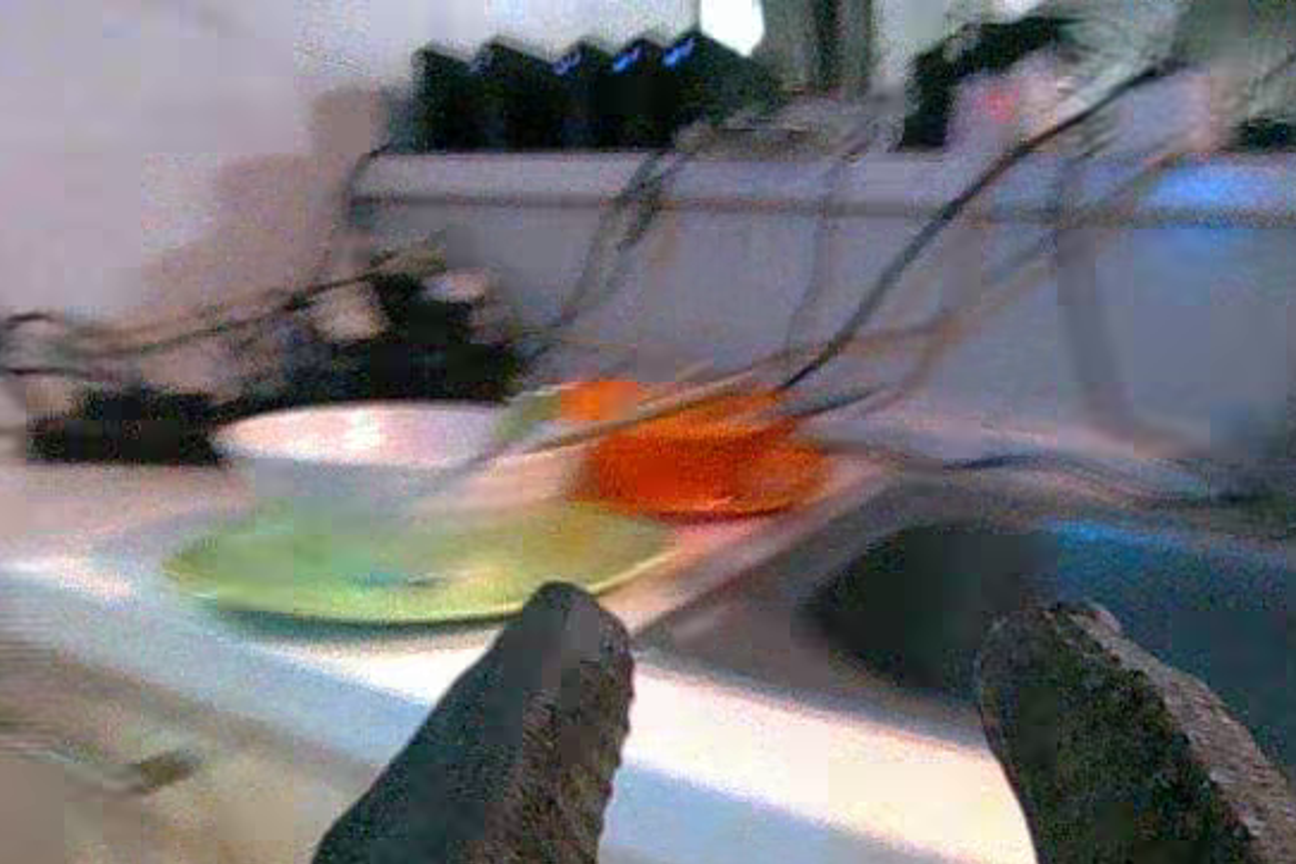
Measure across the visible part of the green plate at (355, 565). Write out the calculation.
Actual size ≈ 21.6 cm
Edges: (165, 569), (657, 561)
Size in the image = √((657 - 165)² + (569 - 561)²) = 492 px
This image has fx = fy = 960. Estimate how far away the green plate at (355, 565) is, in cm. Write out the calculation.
Depth = focal length · actual size / size in the image = 960 · 21.6 / 492 = 42.1 cm
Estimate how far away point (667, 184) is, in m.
0.775
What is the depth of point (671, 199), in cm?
78.5
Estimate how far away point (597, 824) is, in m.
0.088
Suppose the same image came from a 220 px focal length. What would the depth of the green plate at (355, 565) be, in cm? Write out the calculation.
Depth = focal length · actual size / size in the image = 220 · 21.6 / 492 = 9.7 cm
